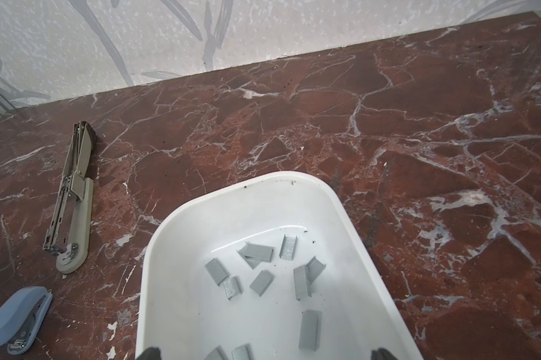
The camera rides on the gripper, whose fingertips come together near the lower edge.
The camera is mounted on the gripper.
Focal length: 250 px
Give the horizontal offset in the image from the fingertips to the white tub @ (280, 203). Report lengths in cm.
Right: 2.0 centimeters

Are my finger tips less than 15 centimeters off from the blue stapler @ (12, 326)?
No

How far ahead, along the approach direction, is the white tub @ (280, 203) from the gripper fingers? Report lengths in cm.
~16.2 centimeters

